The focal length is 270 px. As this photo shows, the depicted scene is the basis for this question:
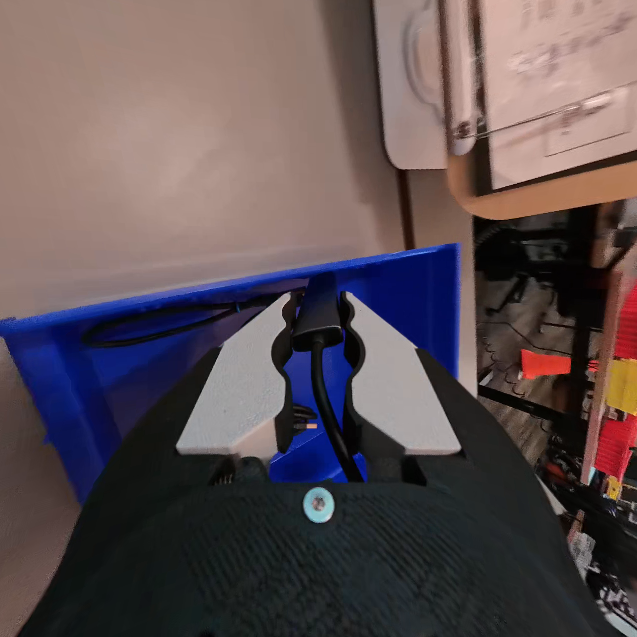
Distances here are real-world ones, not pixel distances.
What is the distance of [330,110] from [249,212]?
0.434 ft

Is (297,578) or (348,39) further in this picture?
(348,39)

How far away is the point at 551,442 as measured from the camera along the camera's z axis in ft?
13.60

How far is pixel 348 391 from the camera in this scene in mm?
77

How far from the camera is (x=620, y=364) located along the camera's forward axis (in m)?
1.25

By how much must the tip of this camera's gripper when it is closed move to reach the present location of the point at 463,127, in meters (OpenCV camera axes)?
(0.113, -0.134, 0.055)

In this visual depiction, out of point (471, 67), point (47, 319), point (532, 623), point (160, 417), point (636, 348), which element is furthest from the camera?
point (636, 348)

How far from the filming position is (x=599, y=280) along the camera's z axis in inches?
47.91

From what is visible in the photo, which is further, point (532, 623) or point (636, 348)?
point (636, 348)

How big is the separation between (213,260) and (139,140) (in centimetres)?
8.7

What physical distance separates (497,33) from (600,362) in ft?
5.31

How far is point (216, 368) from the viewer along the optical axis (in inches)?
3.32

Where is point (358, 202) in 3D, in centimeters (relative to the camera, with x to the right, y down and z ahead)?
(4.4, -12.7, 29.2)

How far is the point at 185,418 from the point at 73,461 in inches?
5.04

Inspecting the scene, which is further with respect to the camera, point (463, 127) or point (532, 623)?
point (463, 127)

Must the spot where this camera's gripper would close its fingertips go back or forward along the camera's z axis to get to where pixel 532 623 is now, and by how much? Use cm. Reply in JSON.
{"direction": "back", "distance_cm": 11.5}

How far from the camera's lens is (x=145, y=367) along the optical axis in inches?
7.74

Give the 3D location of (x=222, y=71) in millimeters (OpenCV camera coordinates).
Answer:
(-71, -182, 197)

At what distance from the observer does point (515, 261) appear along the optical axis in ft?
5.41

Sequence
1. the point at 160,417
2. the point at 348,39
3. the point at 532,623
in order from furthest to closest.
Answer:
the point at 348,39, the point at 160,417, the point at 532,623

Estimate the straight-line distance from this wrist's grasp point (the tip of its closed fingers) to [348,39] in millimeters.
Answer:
272

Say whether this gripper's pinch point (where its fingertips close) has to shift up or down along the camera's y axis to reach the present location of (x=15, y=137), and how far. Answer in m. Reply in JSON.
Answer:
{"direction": "up", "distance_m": 0.084}

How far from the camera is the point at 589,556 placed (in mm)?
2131

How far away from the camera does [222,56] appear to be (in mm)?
196

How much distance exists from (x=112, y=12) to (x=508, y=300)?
248.0 cm

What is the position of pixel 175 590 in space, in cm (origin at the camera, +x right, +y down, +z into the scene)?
(-2.1, 4.1, 4.0)

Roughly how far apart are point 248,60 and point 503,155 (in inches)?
8.40
